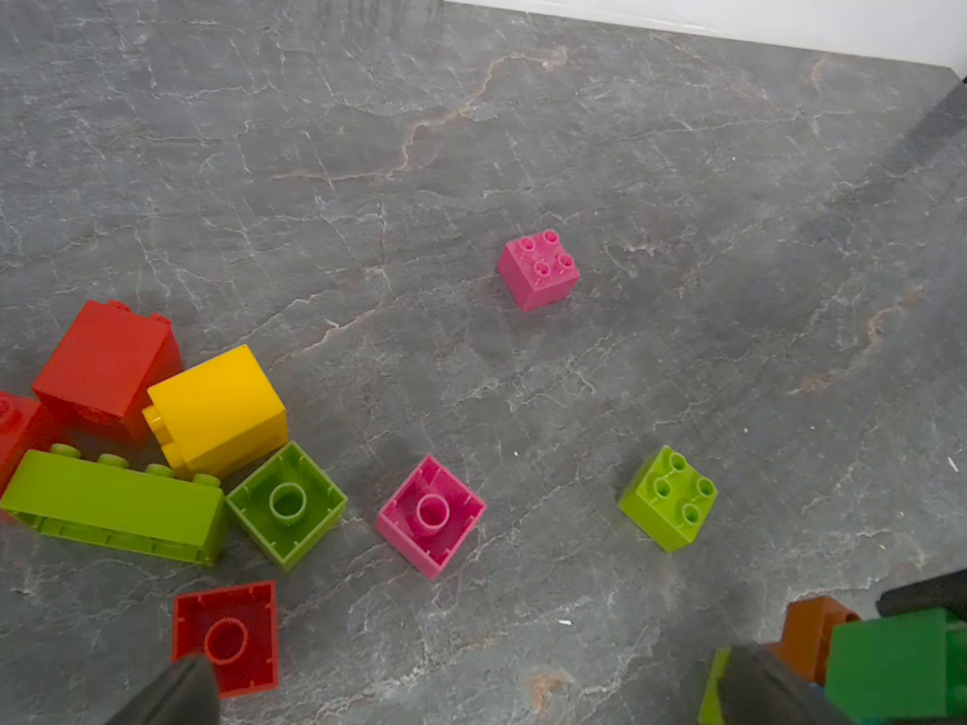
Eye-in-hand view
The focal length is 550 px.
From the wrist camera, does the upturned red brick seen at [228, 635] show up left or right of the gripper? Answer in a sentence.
To reach the upturned red brick seen at [228, 635], the hand has to go left.
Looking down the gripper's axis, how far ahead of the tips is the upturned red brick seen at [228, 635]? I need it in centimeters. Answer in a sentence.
Ignoring sideways offset, the upturned red brick seen at [228, 635] is ahead of the fingertips along the gripper's axis by 6.6cm.
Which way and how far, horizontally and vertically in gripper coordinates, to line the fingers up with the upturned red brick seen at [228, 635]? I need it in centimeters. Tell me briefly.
Move 7.9cm left and 6.8cm down.
